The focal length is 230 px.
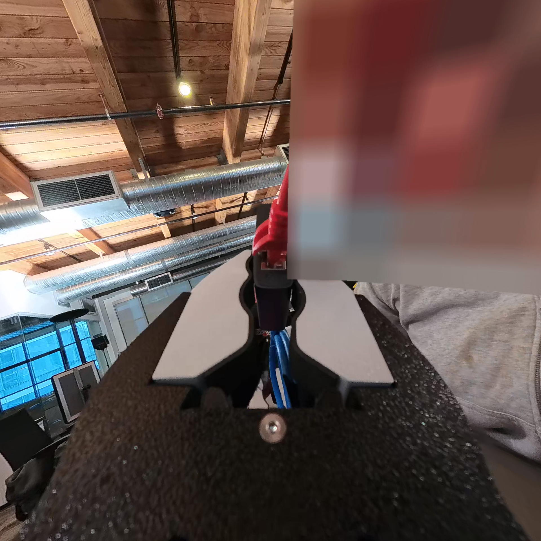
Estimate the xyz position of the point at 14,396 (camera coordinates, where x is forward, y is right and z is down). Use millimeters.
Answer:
(4402, -4965, 2440)

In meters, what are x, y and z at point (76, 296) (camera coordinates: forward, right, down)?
(4.822, -4.121, 0.542)

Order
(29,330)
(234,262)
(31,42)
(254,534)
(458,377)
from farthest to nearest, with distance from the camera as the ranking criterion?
(29,330)
(31,42)
(458,377)
(234,262)
(254,534)

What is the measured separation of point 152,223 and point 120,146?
6.812ft

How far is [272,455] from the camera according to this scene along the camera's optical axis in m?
0.045

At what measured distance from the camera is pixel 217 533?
37 millimetres

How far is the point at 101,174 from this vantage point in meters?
2.328

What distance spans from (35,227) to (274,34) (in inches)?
122.41

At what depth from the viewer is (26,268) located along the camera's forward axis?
4.094m

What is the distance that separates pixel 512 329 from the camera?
233mm

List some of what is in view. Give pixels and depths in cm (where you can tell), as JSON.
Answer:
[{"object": "small black coupler block", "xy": [272, 298], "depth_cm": 11.1}, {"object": "red cable plug", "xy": [273, 234]}]

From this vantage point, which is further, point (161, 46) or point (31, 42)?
point (161, 46)

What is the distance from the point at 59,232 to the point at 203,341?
341.7cm

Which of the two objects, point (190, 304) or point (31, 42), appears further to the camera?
point (31, 42)

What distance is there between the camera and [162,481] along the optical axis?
42 mm

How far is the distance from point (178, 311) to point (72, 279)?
17.974ft

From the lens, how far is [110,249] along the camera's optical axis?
4818 mm

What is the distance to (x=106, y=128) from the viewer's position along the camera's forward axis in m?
2.504
